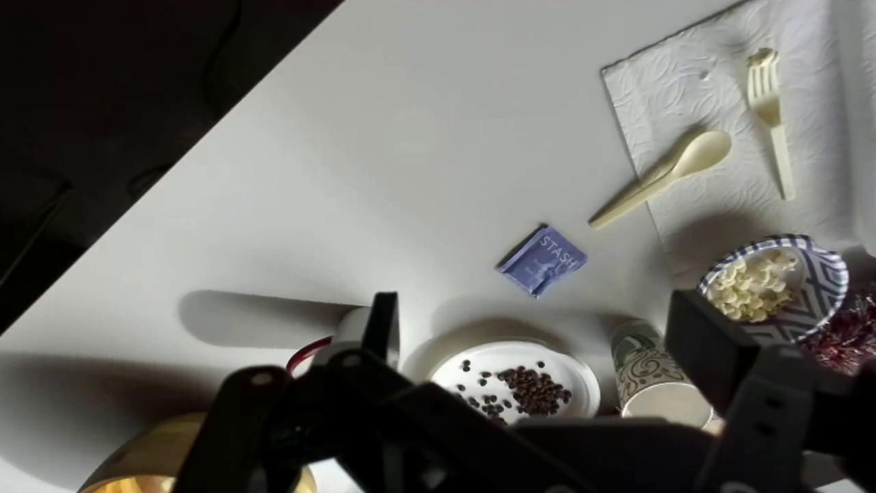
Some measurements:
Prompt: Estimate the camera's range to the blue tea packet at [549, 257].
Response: 53.8 cm

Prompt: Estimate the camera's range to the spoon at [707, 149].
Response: 46.2 cm

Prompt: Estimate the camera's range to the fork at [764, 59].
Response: 41.6 cm

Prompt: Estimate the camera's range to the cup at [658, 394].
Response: 49.4 cm

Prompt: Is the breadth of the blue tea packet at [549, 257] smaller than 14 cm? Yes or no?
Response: yes

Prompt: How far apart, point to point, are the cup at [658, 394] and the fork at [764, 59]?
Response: 31.5 cm

